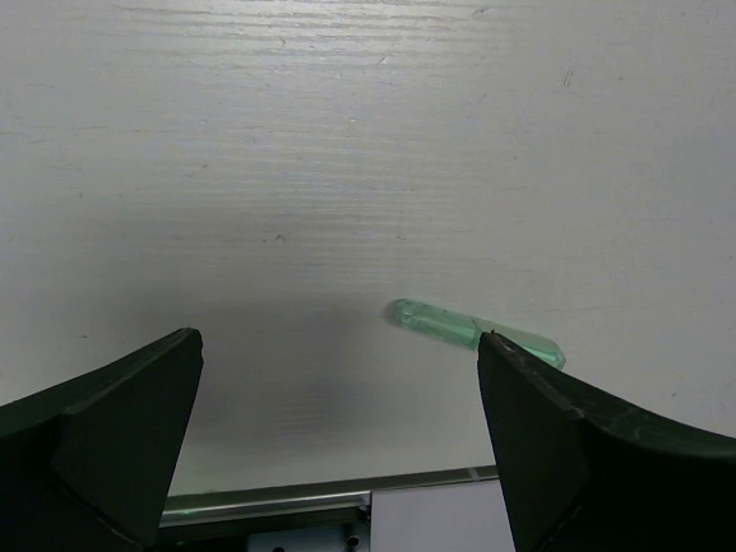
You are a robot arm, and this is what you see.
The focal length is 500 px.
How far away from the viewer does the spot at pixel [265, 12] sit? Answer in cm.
18.9 centimetres

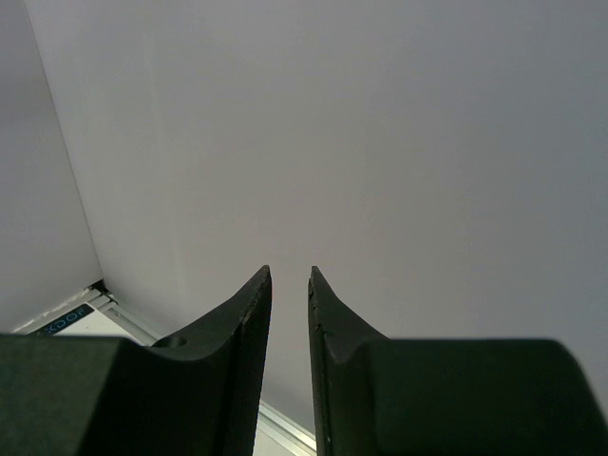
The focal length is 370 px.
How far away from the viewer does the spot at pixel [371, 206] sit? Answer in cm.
32.0 centimetres

